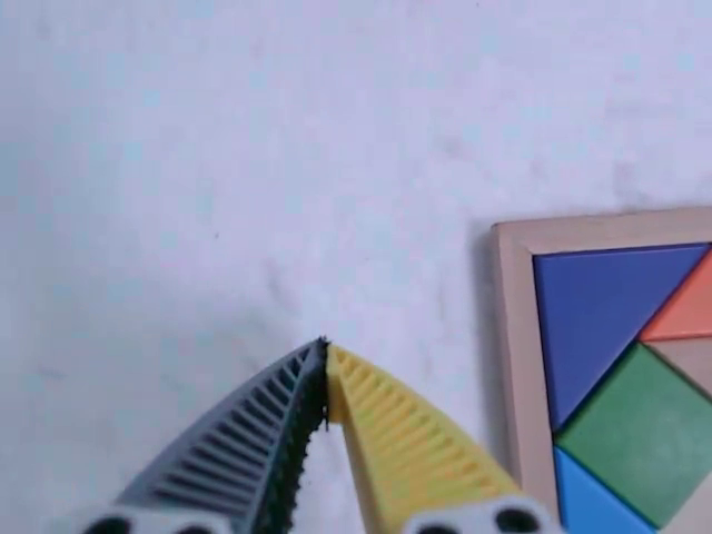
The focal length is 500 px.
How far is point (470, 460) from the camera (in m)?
0.09
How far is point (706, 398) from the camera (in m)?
0.14
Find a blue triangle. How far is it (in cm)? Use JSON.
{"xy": [596, 297], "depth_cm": 13.9}
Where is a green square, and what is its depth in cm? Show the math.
Position in the image: (641, 434)
Edges: (596, 392), (702, 479)
Size in the image = sqrt((702 - 596)^2 + (479 - 392)^2) = 137 px
Physical size: about 3.6 cm
Depth = focal length * physical size / size in the image = 500 * 3.6 / 137 = 13.1 cm
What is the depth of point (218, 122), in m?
0.16
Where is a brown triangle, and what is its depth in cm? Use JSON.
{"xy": [688, 355], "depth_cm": 13.7}
